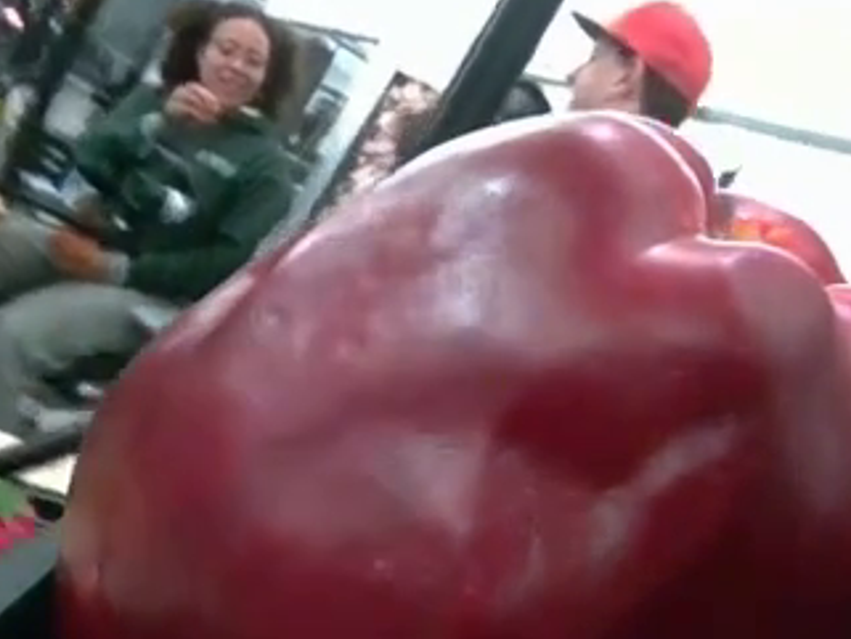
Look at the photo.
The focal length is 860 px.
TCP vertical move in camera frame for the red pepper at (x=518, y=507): up
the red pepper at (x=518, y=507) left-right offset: 0.002 m to the right
